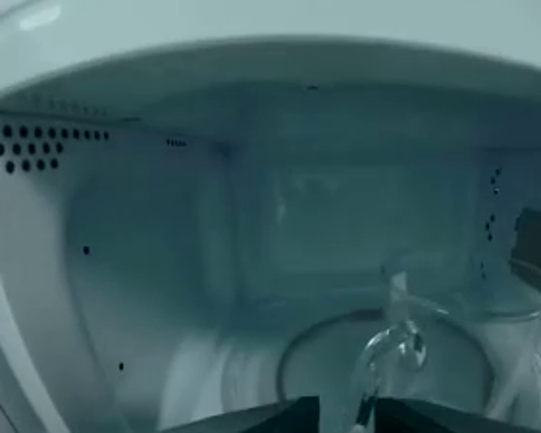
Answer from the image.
the surface at (247, 366) distance from lens:
8.6 inches
the surface at (135, 356) to the surface at (108, 368) dist:
1.1 inches
the surface at (122, 331) depth:
5.7 inches
the surface at (108, 368) depth from viewpoint:
5.0 inches
measured distance the surface at (174, 380) to the surface at (122, 331):
2.6 inches
the surface at (174, 380) depth (from camera):
7.3 inches
